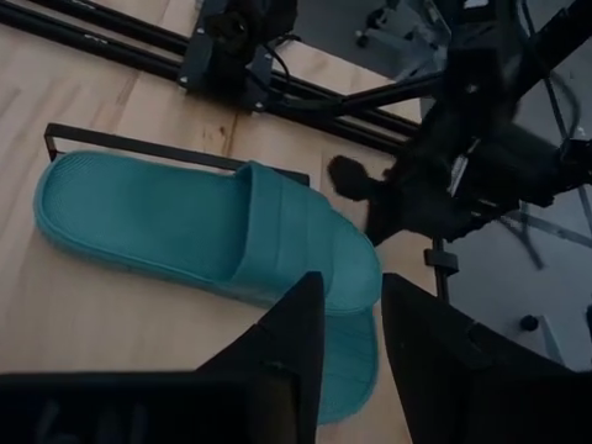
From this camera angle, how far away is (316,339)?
3.14 inches

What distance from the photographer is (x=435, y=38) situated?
6.748ft

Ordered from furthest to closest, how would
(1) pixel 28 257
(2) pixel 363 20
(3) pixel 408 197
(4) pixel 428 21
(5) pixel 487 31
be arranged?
1. (2) pixel 363 20
2. (4) pixel 428 21
3. (3) pixel 408 197
4. (5) pixel 487 31
5. (1) pixel 28 257

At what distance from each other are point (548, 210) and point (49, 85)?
247.6 cm

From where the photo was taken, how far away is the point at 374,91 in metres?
0.581

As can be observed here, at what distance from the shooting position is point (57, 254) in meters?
0.279

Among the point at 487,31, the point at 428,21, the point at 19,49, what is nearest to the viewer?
the point at 487,31

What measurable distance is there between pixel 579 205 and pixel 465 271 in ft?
3.885

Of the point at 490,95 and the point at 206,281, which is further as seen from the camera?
the point at 490,95

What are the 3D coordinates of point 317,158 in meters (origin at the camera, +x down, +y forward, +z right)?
(-0.096, 0.609, 0.034)

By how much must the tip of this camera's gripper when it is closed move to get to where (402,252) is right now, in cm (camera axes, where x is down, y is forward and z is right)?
(2.5, 48.2, 14.5)

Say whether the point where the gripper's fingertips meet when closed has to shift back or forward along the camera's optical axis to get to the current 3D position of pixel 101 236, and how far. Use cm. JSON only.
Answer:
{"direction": "forward", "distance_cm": 16.4}

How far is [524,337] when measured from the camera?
174.1 centimetres

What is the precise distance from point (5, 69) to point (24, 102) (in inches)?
2.08

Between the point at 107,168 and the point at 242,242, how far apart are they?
0.110 meters

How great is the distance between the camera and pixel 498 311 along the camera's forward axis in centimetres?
175.8

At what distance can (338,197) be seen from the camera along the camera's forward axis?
59.1cm

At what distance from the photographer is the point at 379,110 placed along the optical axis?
0.690 metres

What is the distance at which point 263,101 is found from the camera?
1.948 feet

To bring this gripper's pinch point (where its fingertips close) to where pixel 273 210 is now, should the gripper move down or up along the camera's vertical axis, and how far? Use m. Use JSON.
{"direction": "up", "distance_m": 0.029}

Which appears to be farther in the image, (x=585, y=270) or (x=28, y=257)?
(x=585, y=270)

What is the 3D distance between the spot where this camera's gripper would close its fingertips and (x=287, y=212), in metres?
0.196

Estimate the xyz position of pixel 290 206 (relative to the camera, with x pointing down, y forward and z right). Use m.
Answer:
(-0.012, 0.306, -0.004)

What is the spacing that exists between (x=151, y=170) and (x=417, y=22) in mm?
2324

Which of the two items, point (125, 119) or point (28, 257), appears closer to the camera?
point (28, 257)

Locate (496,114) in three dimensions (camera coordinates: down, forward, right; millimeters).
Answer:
(-103, 372, 192)

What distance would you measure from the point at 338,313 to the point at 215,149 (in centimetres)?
32.1
